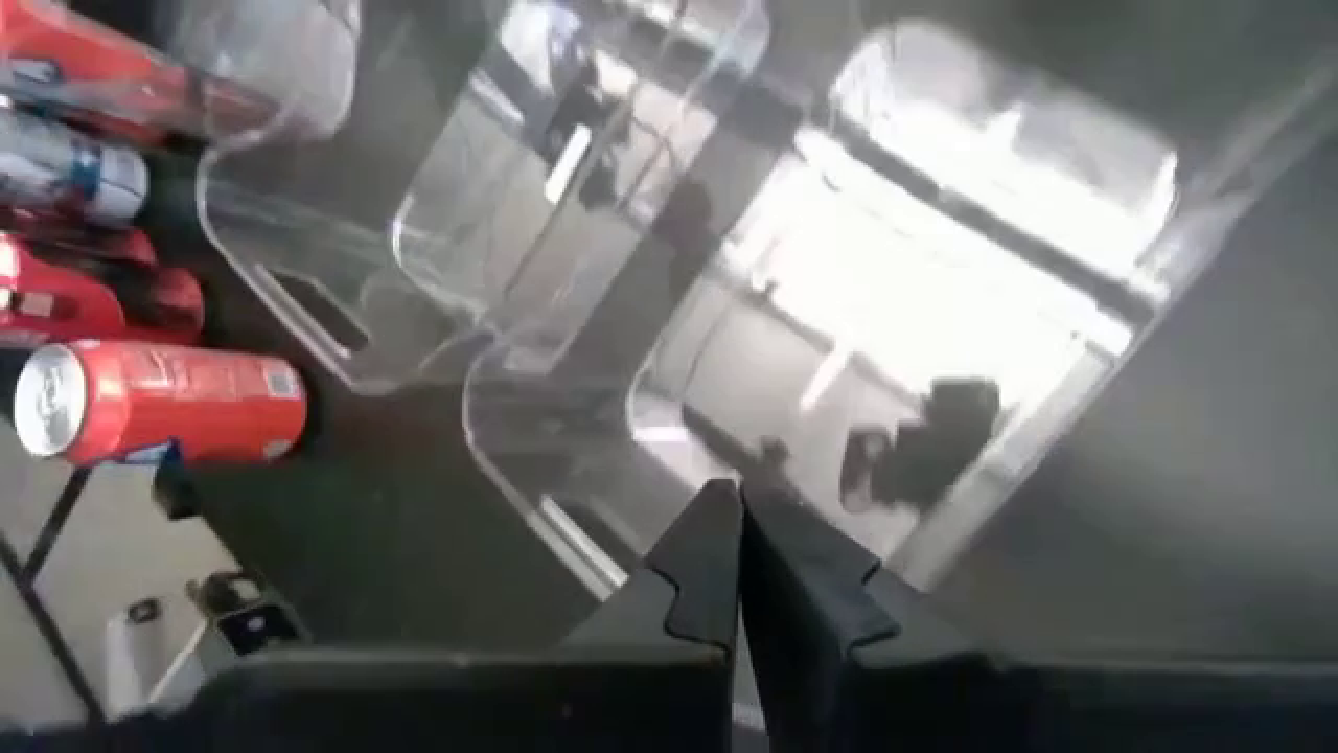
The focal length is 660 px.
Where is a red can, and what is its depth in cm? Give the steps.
Position in the image: (118, 400)
Endpoints: (160, 346), (160, 461)
Size in pixels = 461 - 346 = 115 px
Physical size ≈ 6.0 cm
Depth = focal length · physical size / size in pixels = 660 · 6.0 / 115 = 34.4 cm
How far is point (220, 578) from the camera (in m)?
0.423
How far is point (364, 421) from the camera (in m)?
0.400
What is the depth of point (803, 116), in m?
0.305
